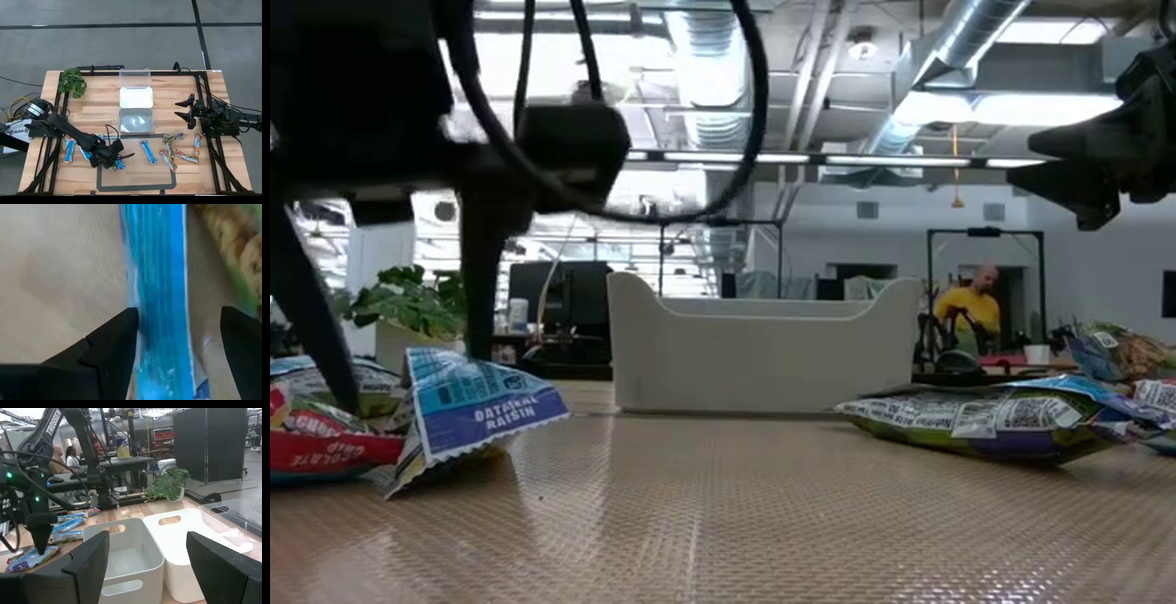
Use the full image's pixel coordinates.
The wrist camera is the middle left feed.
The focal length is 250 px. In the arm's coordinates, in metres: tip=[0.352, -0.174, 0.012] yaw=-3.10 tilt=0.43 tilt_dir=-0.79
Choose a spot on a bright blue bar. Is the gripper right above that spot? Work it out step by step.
Bright blue bar: at (155, 266)
Spot straight below the gripper: (181, 319)
Offset right in the image ≈ -0.008 m
Offset up in the image ≈ 0.023 m
Image right, in the arm's axes = (cos(yaw), sin(yaw)) = (cos(-3.10), sin(-3.10)) = (-0.999, -0.042)
Image up, in the arm's axes = (-sin(yaw), cos(yaw)) = (0.042, -0.999)
Move = offset right · image right + offset up · image up = -0.008 · (-0.999, -0.042) + 0.023 · (0.042, -0.999) = (0.009, -0.023) m
Target = tip + move = (0.352, -0.174) + (0.009, -0.023) = (0.361, -0.197) m
Length of the move = √(0.009² + (-0.023)²) = 0.025 m
Lined up (within 0.02 m)? 0.025 ≥ 0.02, so no
